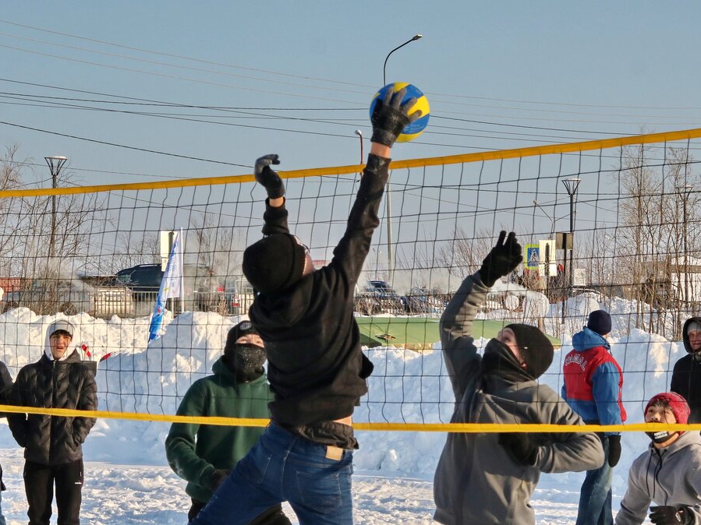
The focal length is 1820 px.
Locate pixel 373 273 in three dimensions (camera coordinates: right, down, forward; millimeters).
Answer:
(150, 75, 12017)

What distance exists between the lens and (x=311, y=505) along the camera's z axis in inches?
266

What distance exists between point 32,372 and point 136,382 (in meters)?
11.3

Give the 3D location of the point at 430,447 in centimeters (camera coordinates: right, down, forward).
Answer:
(83, 193, 1893)

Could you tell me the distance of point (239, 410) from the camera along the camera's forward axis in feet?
34.4

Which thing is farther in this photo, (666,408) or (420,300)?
(420,300)

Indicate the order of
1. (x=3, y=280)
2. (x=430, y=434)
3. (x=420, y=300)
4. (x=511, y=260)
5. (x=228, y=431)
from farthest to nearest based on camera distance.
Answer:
(x=430, y=434), (x=3, y=280), (x=420, y=300), (x=228, y=431), (x=511, y=260)

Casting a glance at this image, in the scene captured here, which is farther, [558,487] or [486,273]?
[558,487]

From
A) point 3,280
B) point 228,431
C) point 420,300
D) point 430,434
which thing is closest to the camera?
point 228,431

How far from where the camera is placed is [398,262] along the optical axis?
11.1 metres

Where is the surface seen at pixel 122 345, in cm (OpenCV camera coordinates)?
(-335, 122, 2669)

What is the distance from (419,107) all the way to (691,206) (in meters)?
3.24

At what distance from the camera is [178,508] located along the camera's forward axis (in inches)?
601

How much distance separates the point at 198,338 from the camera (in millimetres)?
25827

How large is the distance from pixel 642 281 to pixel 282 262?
643 cm

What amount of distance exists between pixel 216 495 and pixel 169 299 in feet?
60.9

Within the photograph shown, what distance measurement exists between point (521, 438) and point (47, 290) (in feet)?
20.6

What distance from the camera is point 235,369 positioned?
10.4 m

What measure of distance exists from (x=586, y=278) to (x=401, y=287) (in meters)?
1.20

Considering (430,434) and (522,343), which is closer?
(522,343)

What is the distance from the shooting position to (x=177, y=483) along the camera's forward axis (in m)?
17.0

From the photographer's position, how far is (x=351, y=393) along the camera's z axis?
22.8ft

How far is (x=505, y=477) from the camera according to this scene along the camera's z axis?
27.7ft
